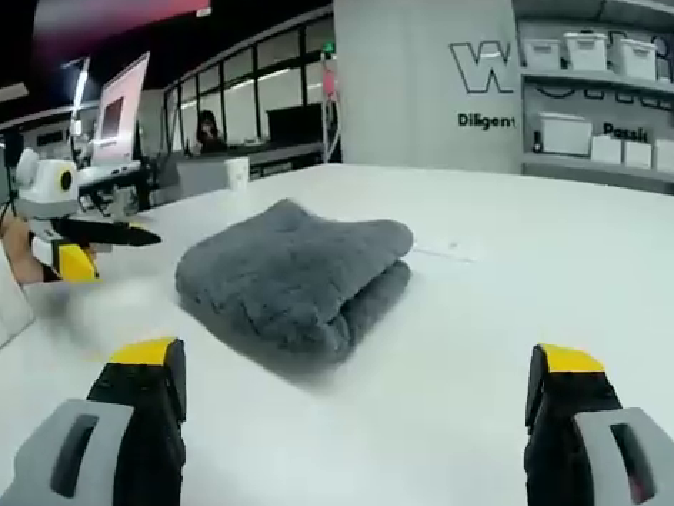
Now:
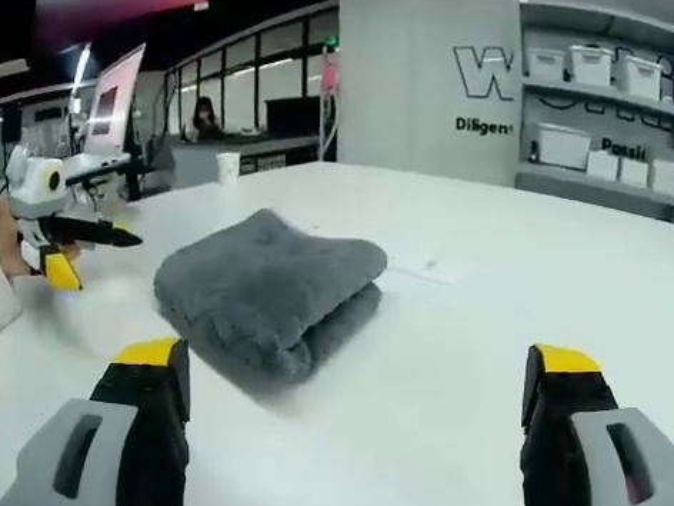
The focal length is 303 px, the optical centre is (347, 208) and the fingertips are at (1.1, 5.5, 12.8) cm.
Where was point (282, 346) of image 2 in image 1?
[321, 319]
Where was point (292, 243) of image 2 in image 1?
[314, 228]
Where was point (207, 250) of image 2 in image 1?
[228, 242]
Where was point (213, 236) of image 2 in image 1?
[233, 228]
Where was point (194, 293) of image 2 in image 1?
[221, 280]
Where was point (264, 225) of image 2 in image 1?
[285, 214]
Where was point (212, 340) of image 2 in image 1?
[239, 325]
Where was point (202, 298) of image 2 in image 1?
[229, 282]
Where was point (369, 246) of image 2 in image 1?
[395, 225]
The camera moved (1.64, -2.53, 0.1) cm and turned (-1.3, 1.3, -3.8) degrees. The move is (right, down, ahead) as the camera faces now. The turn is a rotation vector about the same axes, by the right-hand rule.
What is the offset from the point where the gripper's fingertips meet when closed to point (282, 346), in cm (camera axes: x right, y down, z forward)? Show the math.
Same point in image 1: (321, 319)
Lens distortion: too large to triangulate
Depth ≈ 17.2 cm
Right of the camera ≈ -4.1 cm
Down from the camera ≈ 8.6 cm
From the fingertips = (right, down, depth) − fingertips = (-4.1, 8.6, 17.2) − (1.1, 5.5, 12.8) = (-5.2, 3.1, 4.4) cm
Between the fingers? no
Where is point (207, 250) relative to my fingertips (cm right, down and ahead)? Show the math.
Same point in image 1: (228, 242)
Lens distortion: too large to triangulate
Depth ≈ 27.8 cm
Right of the camera ≈ -14.0 cm
Down from the camera ≈ 4.2 cm
From the fingertips = (right, down, depth) − fingertips = (-14.0, 4.2, 27.8) − (1.1, 5.5, 12.8) = (-15.1, -1.3, 15.0) cm
Between the fingers? no
